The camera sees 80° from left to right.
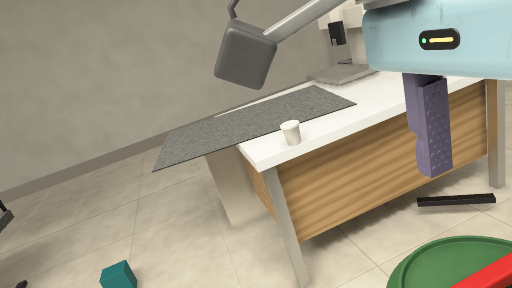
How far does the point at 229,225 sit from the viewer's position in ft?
6.578

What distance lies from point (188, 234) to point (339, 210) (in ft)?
3.576

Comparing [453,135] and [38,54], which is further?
[38,54]

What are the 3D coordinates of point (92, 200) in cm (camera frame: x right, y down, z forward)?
(-165.2, 57.1, 310.8)

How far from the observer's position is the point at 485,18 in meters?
0.102

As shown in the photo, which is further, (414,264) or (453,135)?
(453,135)

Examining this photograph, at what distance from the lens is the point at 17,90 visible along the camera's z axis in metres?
4.171

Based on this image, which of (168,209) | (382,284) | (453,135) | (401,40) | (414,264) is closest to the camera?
(401,40)

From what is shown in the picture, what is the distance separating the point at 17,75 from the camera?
162.42 inches

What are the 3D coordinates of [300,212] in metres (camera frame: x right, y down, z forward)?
(0.195, 0.300, 1.349)

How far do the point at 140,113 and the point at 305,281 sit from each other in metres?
4.026

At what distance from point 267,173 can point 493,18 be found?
1.088 m

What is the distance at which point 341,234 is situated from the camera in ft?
5.344

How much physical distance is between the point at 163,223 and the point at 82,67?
3.165 metres

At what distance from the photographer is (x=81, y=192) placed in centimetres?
342.3

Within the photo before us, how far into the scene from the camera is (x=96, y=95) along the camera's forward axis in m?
4.466

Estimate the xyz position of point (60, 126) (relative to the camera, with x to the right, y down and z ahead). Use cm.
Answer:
(-282.0, -25.2, 443.8)

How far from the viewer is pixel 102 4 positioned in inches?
164.95

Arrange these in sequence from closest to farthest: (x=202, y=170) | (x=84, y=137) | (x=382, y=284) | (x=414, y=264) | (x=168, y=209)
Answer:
(x=414, y=264), (x=382, y=284), (x=168, y=209), (x=202, y=170), (x=84, y=137)

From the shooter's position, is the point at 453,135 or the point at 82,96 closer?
the point at 453,135

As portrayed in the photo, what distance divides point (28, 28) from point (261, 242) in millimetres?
4299

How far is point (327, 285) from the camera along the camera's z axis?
4.469 feet

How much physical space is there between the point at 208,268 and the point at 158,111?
353.9cm
